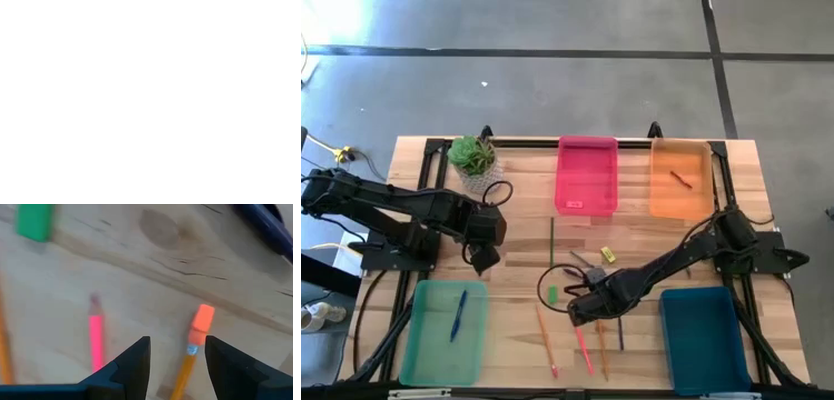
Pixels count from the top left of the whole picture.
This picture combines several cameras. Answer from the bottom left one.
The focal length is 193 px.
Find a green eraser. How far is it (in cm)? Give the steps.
Location: (36, 219)
Endpoints: (15, 223), (53, 223)
Apparent span = 53 − 15 = 38 px
Real span ≈ 2.4 cm
Distance = focal length × real span ÷ apparent span = 193 × 2.4 ÷ 38 = 12.2 cm
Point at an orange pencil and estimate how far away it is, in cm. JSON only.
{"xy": [193, 341], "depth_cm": 12.4}
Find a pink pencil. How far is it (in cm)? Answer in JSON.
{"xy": [94, 335], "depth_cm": 13.9}
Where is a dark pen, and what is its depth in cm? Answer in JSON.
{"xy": [270, 230], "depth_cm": 9.4}
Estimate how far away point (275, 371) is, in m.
0.07
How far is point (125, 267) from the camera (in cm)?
12.2
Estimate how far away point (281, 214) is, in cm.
9.7
